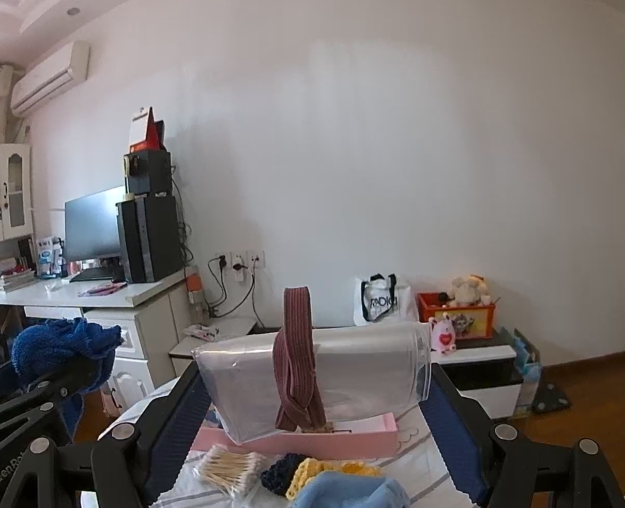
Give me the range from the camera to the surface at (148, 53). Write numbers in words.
one hundred fifty centimetres
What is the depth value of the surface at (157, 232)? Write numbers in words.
one hundred thirty-four centimetres
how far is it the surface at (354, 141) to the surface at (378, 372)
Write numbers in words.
one hundred forty-eight centimetres
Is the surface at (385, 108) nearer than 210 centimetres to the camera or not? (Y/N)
Y
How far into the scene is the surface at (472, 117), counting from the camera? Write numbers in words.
one hundred thirty-five centimetres
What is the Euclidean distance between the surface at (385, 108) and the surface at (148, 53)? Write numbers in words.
one hundred forty-seven centimetres
